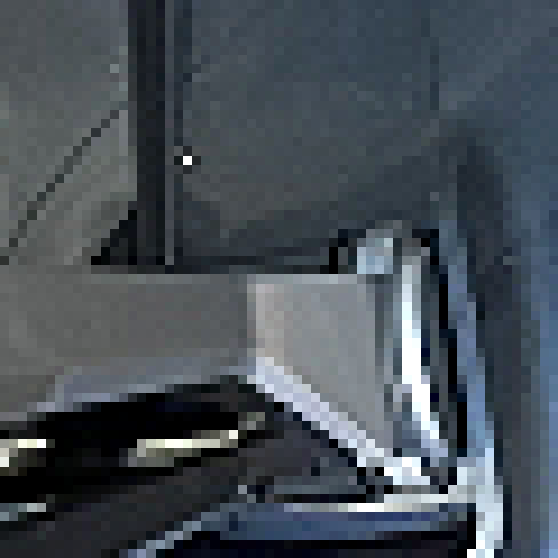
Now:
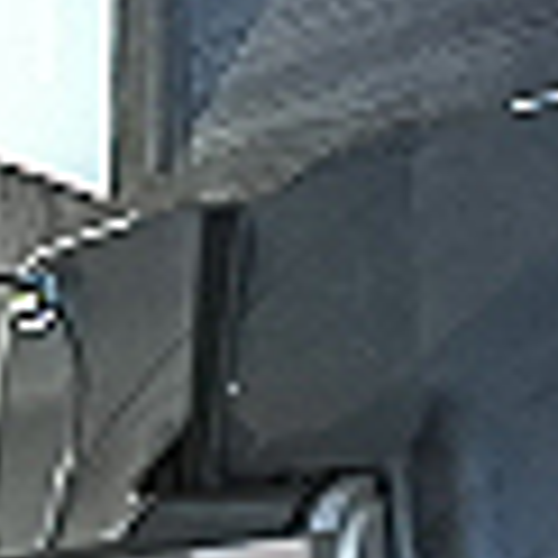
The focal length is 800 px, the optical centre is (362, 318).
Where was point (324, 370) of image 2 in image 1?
[307, 124]
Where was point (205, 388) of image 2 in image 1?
[152, 161]
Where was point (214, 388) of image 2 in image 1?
[164, 160]
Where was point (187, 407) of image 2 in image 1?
[134, 182]
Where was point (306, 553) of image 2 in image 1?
[361, 296]
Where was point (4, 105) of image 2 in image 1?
out of view
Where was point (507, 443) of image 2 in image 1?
out of view
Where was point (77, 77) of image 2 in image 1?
out of view
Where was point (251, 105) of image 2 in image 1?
out of view
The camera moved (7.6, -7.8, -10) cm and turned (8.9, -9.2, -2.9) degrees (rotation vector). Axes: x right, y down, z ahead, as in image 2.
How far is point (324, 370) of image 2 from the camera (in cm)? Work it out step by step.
Same point in image 1: (307, 124)
Lens distortion: small
Corrected for the turn = (307, 124) rotated by (-8.9, 9.2, 2.9) degrees = (442, 252)
Shift in x = 442 − 324 = 118 px
Pixels from centre = 442 − 362 = 80 px
Depth = (focal length × move right − pixels from centre × move ahead) ÷ shift = (800 × 7.6 − 80 × (-10)) ÷ 118 = (6080 − (-800)) ÷ 118 = 6880 ÷ 118 = 58.3 cm
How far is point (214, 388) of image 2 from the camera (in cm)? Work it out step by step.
Same point in image 1: (164, 160)
Lens distortion: small
Corrected for the turn = (164, 160) rotated by (-8.9, 9.2, 2.9) degrees = (304, 283)
Shift in y = 283 − 388 = -105 px
Pixels from centre = 283 − 318 = -35 px
Depth = (focal length × move down − pixels from centre × move ahead) ÷ shift = (800 × (-7.8) − (-35) × (-10)) ÷ (-105) = (-6240 − 350) ÷ (-105) = -6590 ÷ (-105) = 62.8 cm
